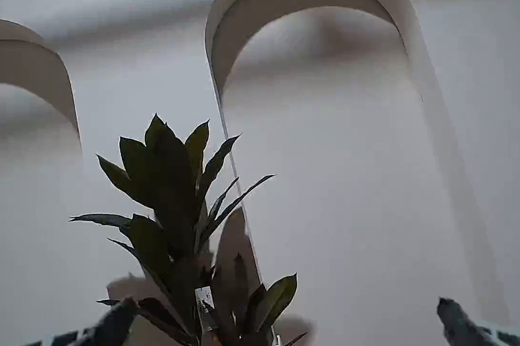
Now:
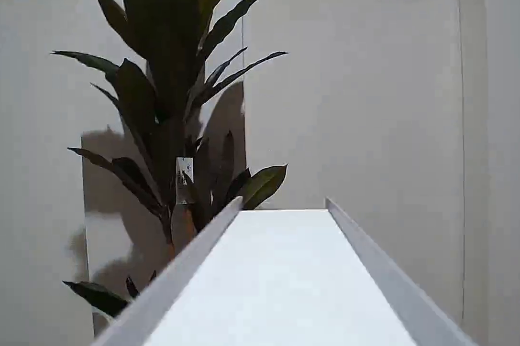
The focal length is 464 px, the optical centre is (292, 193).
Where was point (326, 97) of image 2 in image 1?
[320, 201]
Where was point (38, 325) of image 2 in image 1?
out of view
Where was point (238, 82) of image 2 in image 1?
[238, 209]
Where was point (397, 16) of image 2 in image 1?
[367, 116]
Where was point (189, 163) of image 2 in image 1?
[207, 291]
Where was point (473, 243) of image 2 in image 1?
[492, 305]
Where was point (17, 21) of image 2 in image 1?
[33, 193]
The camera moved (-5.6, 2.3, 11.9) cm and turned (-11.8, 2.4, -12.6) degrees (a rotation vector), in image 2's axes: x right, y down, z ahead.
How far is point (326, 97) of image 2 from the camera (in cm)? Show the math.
Same point in image 1: (320, 201)
Lens distortion: small
Corrected for the turn = (320, 201) rotated by (11.8, -2.4, 12.6) degrees = (309, 109)
Parallax in x = 309 - 326 = -17 px
Pixels from centre = 309 - 292 = 17 px
Depth = (focal length * move right - pixels from centre * move ahead) / parallax = (464 * (-5.6) - 17 * 11.9) / (-17) = (-2598.4 - 202.3) / (-17) = -2800.7 / (-17) = 164.7 cm
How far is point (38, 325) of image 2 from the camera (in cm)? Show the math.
Same point in image 1: out of view, so can't triangulate
Estimated depth: about 154.0 cm
